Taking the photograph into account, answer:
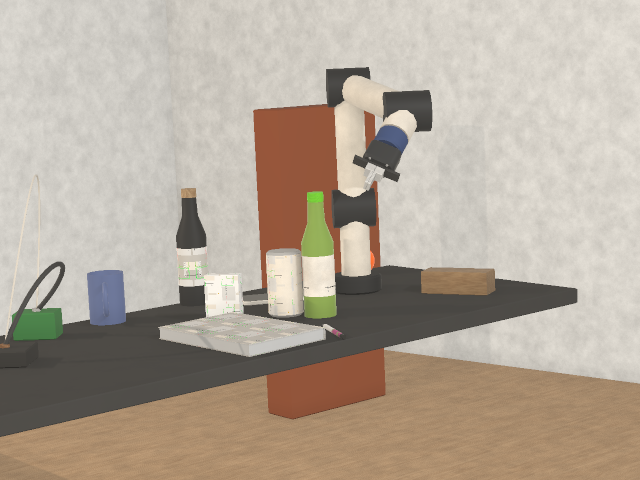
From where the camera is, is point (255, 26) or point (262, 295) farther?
point (255, 26)

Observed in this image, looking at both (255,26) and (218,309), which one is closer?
(218,309)

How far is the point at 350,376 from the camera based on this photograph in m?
4.872

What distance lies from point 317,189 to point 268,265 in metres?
2.095

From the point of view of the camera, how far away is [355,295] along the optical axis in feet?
9.297

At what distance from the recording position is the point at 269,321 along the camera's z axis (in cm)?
248.9

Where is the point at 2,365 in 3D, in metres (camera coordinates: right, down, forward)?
(-0.517, 0.205, 2.300)

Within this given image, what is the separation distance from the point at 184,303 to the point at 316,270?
0.339 metres

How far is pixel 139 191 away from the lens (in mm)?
6253

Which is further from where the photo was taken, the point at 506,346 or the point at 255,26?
the point at 255,26

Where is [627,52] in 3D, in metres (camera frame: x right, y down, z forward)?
(1.059, -0.646, 4.861)

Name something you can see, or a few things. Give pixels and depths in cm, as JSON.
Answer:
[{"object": "bottle", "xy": [318, 262], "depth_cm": 259.5}, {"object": "box", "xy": [223, 293], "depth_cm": 259.6}]

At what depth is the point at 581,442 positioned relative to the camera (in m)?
4.300

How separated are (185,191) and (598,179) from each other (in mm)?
2551

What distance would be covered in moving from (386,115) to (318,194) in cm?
19.6

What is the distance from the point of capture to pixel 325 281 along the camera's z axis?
260.2 cm

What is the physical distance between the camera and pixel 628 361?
501.6cm

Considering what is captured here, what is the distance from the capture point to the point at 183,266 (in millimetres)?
2788
